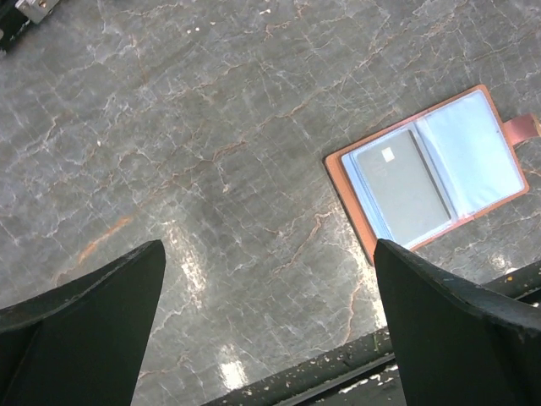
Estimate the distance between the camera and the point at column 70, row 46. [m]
0.289
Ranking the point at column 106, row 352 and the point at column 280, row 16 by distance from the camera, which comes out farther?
point at column 280, row 16
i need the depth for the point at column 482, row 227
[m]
0.322
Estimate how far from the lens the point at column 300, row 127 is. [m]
0.306
